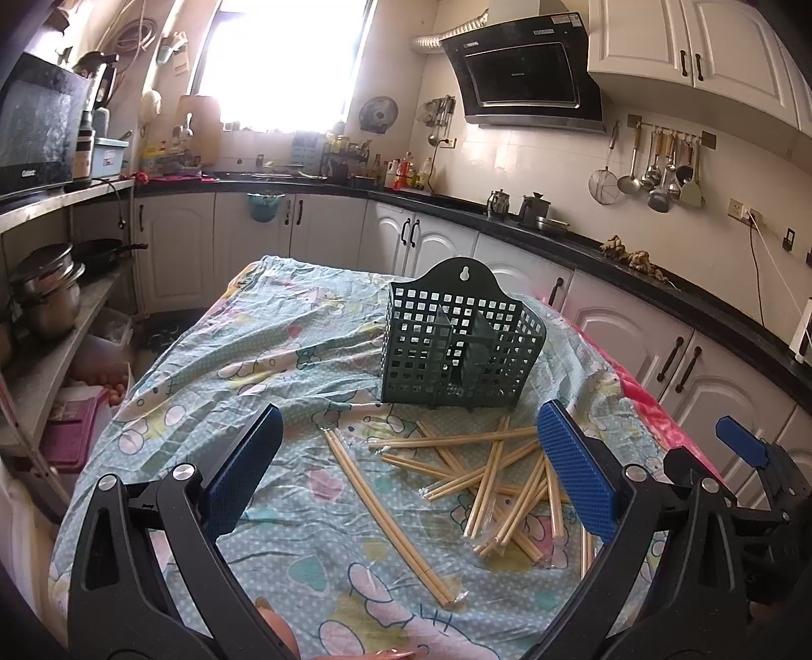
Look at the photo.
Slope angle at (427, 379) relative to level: 90 degrees
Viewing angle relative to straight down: 64 degrees
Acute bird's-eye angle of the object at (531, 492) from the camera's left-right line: 52 degrees
